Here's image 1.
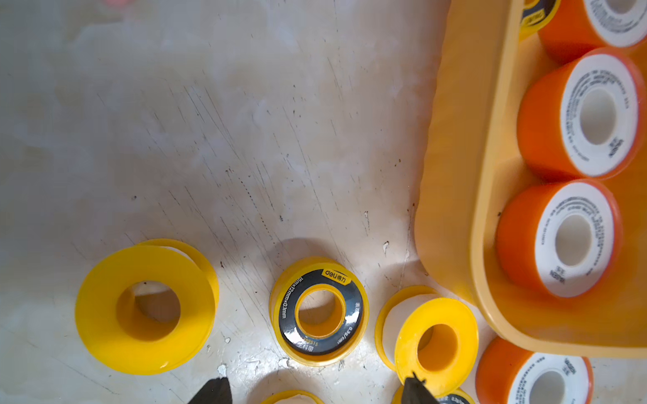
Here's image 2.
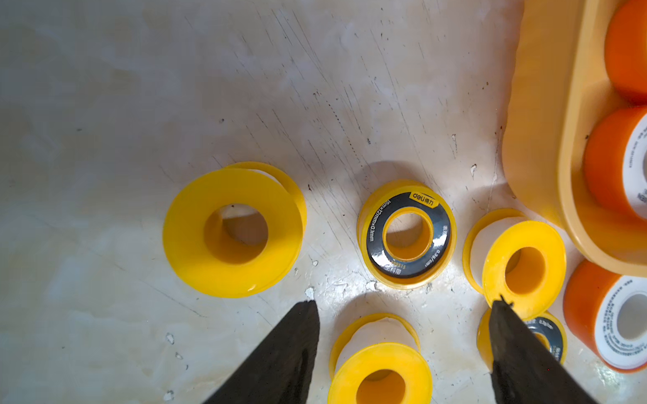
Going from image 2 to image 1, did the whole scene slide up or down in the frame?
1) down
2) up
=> 1)
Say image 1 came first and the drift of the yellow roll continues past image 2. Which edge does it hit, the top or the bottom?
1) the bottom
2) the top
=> 2)
